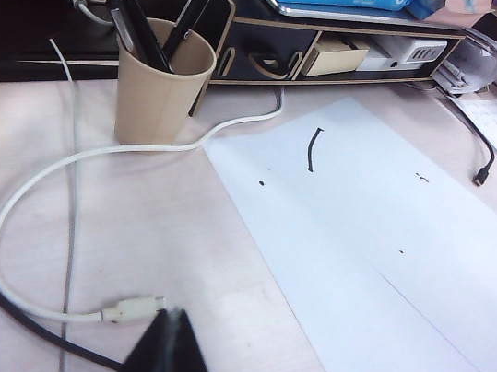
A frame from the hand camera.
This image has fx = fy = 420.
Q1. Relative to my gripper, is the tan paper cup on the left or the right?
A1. Left.

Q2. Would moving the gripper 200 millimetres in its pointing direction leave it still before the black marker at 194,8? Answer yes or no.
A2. Yes.

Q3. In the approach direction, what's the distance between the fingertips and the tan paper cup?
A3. Roughly 228 millimetres.

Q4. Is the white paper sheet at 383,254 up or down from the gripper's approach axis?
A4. Down.

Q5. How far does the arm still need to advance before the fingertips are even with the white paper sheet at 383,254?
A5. Roughly 218 millimetres.

